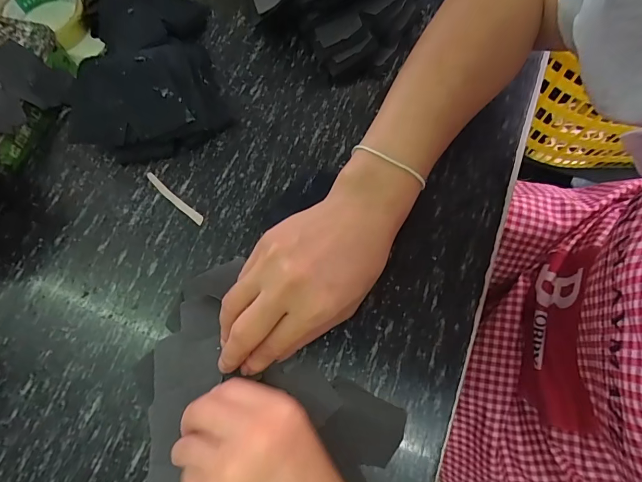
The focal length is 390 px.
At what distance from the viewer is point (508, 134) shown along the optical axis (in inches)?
13.27

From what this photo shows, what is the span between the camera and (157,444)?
0.252m

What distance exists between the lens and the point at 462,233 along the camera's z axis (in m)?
0.305

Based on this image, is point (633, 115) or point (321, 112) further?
point (321, 112)

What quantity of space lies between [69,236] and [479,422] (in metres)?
0.431

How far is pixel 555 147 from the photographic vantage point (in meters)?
0.831

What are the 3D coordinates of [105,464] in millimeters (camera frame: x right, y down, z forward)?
(-143, 148, 252)

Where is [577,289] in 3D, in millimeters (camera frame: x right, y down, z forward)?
(250, 48, 387)

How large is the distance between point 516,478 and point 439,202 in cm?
31.5

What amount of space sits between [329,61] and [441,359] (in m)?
0.265

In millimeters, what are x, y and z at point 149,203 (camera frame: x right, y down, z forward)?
(-142, -31, 315)

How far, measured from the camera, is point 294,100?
0.346 metres

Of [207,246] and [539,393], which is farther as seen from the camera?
[539,393]

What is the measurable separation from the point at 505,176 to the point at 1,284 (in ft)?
1.341

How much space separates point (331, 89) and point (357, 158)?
0.130 m

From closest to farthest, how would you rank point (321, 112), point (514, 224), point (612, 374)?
point (612, 374), point (321, 112), point (514, 224)

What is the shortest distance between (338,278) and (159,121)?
21.0 cm

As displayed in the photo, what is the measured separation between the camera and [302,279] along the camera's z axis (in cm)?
21.2

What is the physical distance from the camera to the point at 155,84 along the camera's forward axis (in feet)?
1.043

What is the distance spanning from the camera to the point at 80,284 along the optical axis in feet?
0.961

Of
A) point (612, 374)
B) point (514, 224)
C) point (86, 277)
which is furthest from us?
point (514, 224)

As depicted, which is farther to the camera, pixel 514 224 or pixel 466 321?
pixel 514 224

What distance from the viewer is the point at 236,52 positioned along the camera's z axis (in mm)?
363
